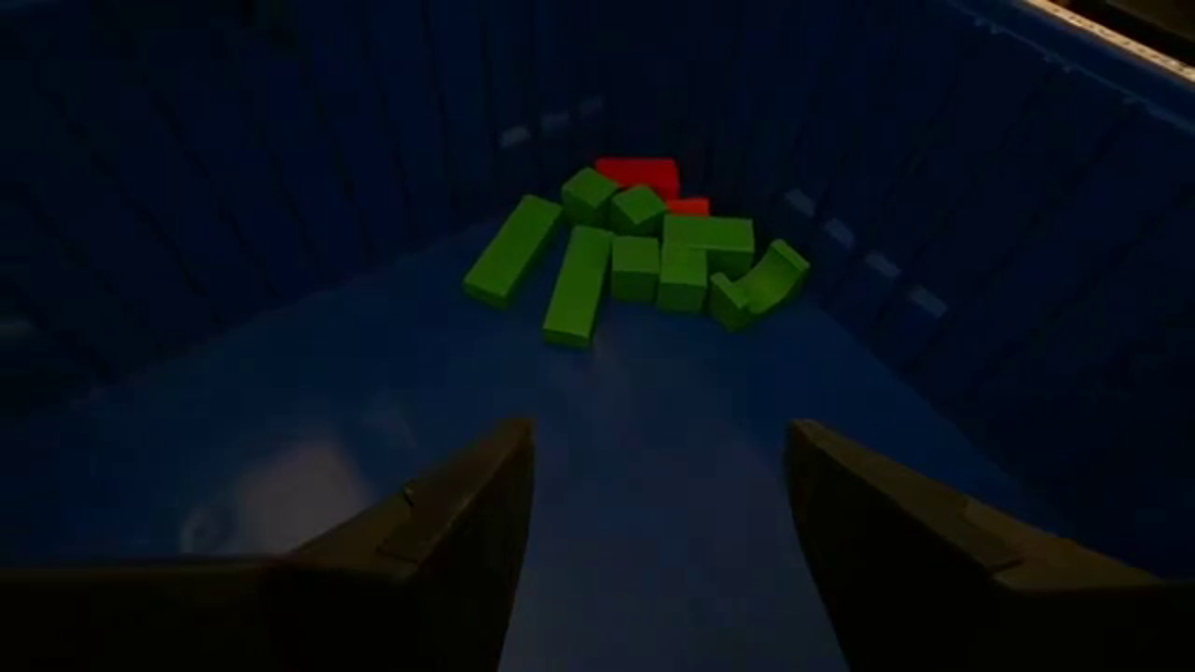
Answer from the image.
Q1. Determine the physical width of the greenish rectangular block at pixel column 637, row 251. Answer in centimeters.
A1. 3.0

